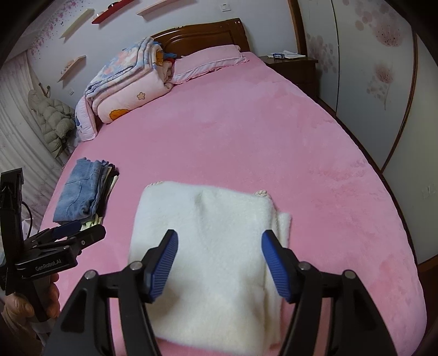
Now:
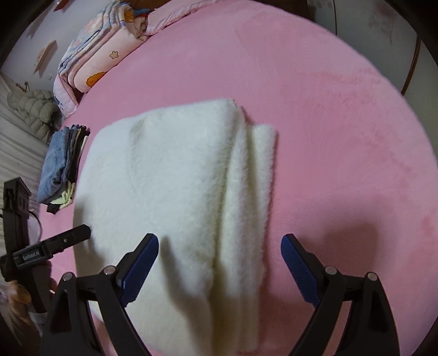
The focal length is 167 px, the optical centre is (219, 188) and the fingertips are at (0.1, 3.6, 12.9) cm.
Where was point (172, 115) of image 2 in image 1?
[226, 197]
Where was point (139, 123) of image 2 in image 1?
[198, 196]
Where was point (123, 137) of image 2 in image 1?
[185, 205]
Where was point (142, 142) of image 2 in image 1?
[206, 214]
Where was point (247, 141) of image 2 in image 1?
[277, 225]
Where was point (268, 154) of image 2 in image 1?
[286, 232]
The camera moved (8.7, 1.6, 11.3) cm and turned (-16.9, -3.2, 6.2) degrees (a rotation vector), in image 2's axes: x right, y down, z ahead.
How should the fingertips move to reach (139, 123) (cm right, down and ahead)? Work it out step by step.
Same point in image 1: (198, 196)
Lens distortion: too large to triangulate
Depth by eye ≈ 20.0 cm
Right of the camera ≈ -11.1 cm
Down from the camera ≈ -9.0 cm
From the fingertips = (right, down, depth) − fingertips = (-11.1, -9.0, 20.0) − (0.1, 3.6, 12.9) = (-11.2, -12.6, 7.1) cm
Is that point where the fingertips would close? no
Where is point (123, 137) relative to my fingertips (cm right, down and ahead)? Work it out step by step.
Same point in image 1: (185, 205)
Lens distortion: too large to triangulate
Depth by eye ≈ 19.9 cm
Right of the camera ≈ -13.6 cm
Down from the camera ≈ -7.2 cm
From the fingertips = (right, down, depth) − fingertips = (-13.6, -7.2, 19.9) − (0.1, 3.6, 12.9) = (-13.7, -10.8, 7.0) cm
Is that point where the fingertips would close? no
